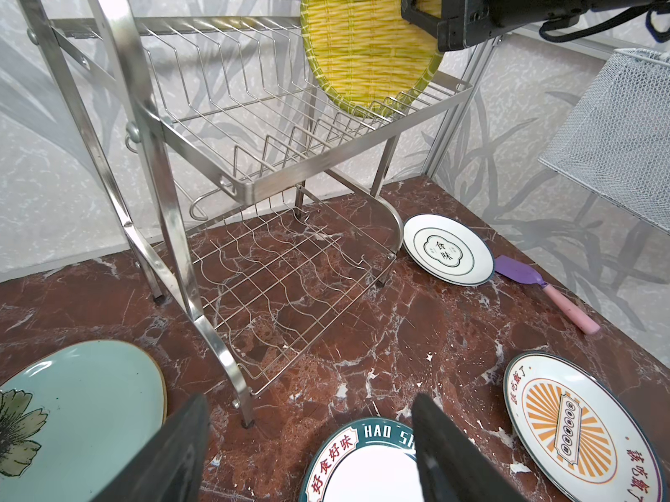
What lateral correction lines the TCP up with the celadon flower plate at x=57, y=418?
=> Left 29.2 cm
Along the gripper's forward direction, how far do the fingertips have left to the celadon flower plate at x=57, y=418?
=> 15.0 cm
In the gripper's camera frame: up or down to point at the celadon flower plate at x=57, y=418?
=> Down
